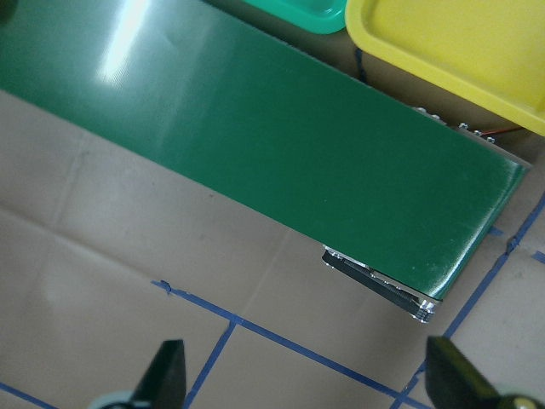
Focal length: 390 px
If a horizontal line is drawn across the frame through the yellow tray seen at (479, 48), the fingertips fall below it.
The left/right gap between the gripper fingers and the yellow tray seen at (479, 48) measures 19.4 centimetres right.
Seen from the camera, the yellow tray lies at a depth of 39.6 centimetres.
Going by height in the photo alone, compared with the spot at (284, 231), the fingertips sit lower.
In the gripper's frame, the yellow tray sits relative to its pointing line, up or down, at 19.3 centimetres up.
